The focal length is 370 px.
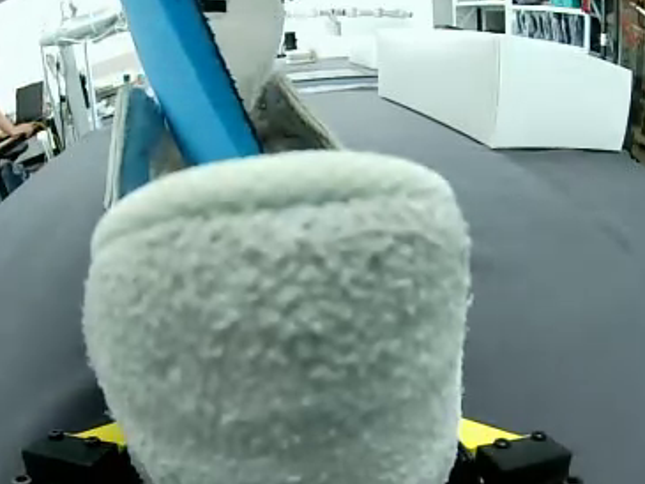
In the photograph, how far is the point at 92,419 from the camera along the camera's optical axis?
0.124 metres

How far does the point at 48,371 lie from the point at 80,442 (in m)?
0.123

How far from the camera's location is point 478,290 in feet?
0.631

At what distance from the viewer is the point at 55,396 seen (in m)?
0.134

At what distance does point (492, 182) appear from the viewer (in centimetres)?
32.1

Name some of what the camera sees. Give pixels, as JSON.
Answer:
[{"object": "insole", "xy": [138, 6]}]

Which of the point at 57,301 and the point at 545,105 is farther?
the point at 545,105

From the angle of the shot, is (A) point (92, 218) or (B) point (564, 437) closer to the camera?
(B) point (564, 437)

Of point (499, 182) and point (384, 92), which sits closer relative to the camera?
point (499, 182)

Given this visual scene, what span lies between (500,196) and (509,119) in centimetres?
16.2

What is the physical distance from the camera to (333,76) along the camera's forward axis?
1.155 m

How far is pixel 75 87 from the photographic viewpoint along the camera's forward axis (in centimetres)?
155.7

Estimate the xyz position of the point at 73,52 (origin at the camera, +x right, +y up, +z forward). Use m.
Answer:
(-1.266, 1.049, 1.440)

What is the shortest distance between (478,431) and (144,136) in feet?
0.445

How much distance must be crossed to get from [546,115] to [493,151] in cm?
10.1

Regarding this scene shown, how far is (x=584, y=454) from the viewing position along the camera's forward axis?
0.101 metres

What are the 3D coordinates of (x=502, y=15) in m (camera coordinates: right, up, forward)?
(2.226, 2.843, 3.556)

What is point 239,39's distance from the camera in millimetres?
128
